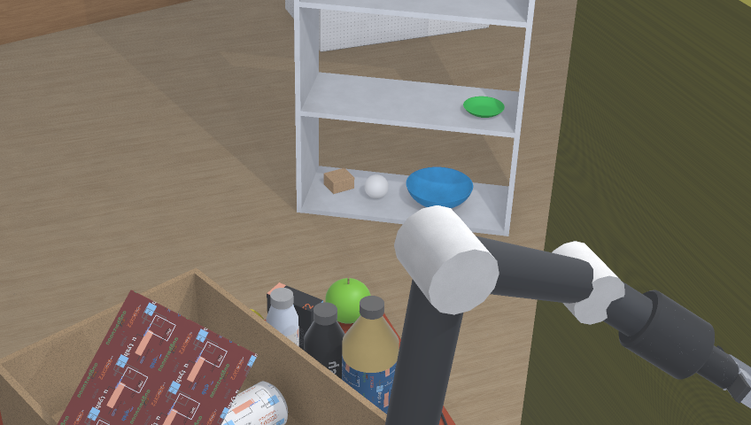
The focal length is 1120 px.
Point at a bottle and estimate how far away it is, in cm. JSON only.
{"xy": [370, 353], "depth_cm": 134.8}
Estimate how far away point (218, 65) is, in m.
3.816
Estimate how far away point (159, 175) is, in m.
3.210
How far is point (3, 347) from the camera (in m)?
2.568
